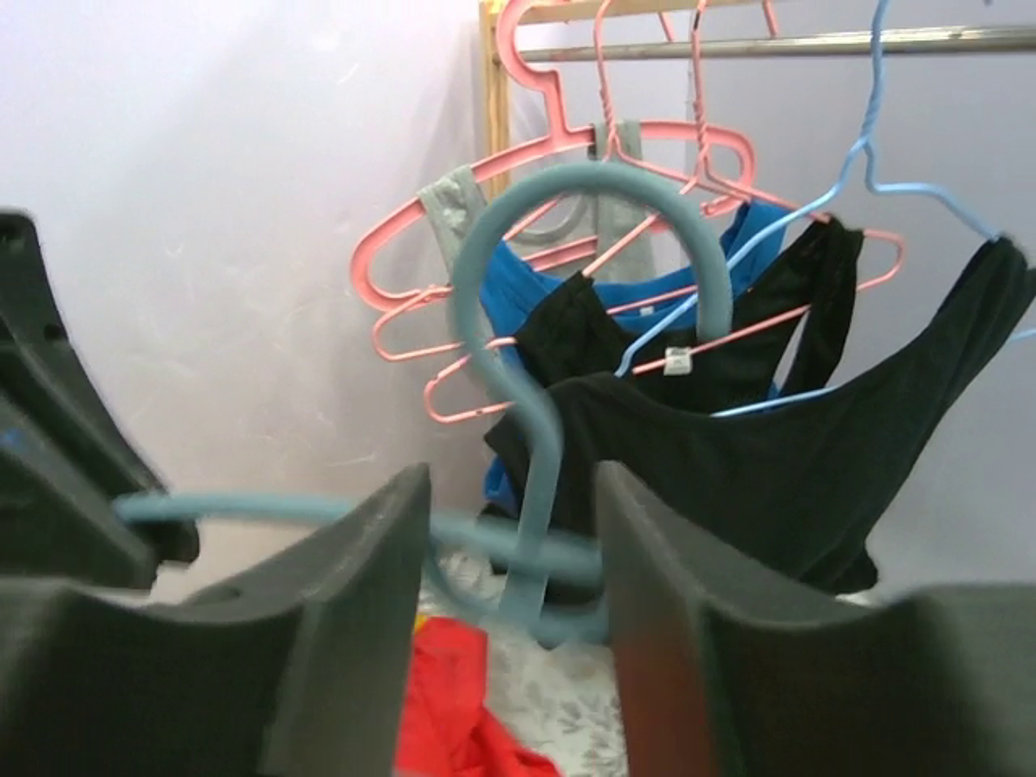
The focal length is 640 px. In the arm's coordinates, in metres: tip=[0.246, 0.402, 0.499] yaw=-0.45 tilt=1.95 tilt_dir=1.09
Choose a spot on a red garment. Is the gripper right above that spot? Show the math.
Red garment: at (450, 737)
Going straight down, the gripper lands at: (512, 477)
Gap right in the image ~ -0.083 m
Gap up in the image ~ 0.190 m (measured in the arm's xy plane; from this camera angle, the point appears below the landing spot)
Image right, in the arm's axes = (cos(yaw), sin(yaw)) = (cos(-0.45), sin(-0.45)) = (0.900, -0.435)
Image up, in the arm's axes = (-sin(yaw), cos(yaw)) = (0.435, 0.900)
Move = gap right * image right + gap up * image up = -0.083 * (0.900, -0.435) + 0.190 * (0.435, 0.900) = (0.008, 0.207) m
Target = tip + move = (0.246, 0.402) + (0.008, 0.207) = (0.254, 0.609) m
Length of the move = sqrt(0.008**2 + 0.207**2) = 0.207 m
Lined up (within 0.02 m)? 0.207 >= 0.02, so no
